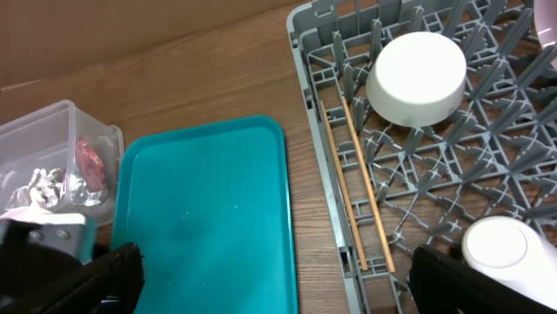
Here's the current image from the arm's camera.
Point (503, 140) has a depth from the camera of 35 cm.
Point (203, 85) sits 54 cm from the camera.
When point (136, 160) and point (208, 236) are compared by distance to the camera, the closer is point (208, 236).
The real-world distance between point (203, 85) and point (208, 236) is approximately 28 cm.
The actual distance between point (179, 13) and point (136, 160) is close to 29 cm.
